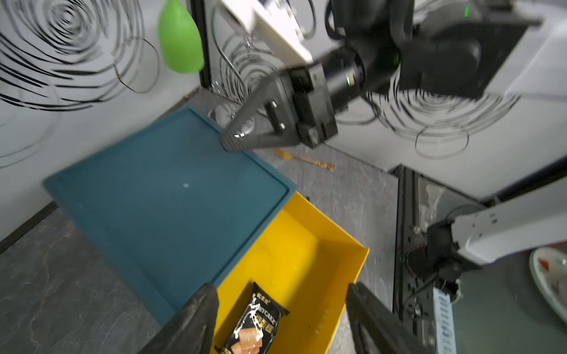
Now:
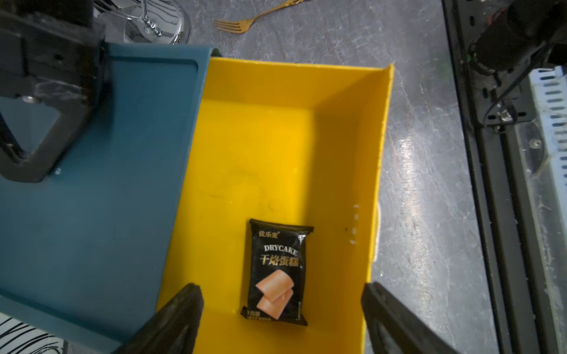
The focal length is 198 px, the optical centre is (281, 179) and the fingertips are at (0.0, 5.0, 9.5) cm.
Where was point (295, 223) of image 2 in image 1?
[279, 302]
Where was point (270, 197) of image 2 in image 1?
[273, 275]
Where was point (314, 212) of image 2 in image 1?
[294, 302]
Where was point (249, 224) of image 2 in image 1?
[252, 285]
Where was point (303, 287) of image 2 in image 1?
[266, 352]
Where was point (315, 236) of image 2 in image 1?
[287, 319]
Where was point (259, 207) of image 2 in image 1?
[264, 277]
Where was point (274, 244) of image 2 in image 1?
[263, 307]
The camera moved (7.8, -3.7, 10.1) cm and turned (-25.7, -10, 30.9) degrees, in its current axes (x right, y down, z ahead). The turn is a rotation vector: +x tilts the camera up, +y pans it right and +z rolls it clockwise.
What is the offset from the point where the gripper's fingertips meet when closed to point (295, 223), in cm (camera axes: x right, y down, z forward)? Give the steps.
Same point in image 1: (279, 302)
Lens distortion: small, but non-square pixels can throw off triangulation
Depth ≈ 17.7 cm
Right of the camera ≈ 1.2 cm
Down from the camera ≈ 3.7 cm
From the fingertips = (right, down, depth) - fingertips = (1.2, 3.7, 17.7) - (0.0, 5.0, 9.5) = (1.2, -1.3, 8.2) cm
Is that point where the fingertips would close? no
